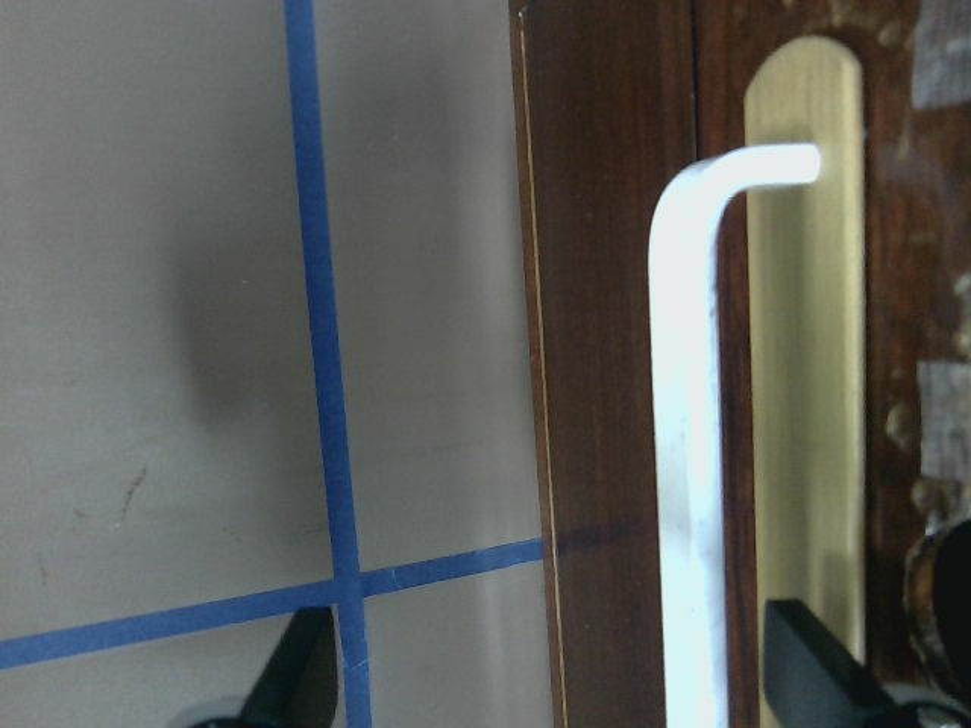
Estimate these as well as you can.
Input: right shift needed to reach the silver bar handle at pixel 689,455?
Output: yep
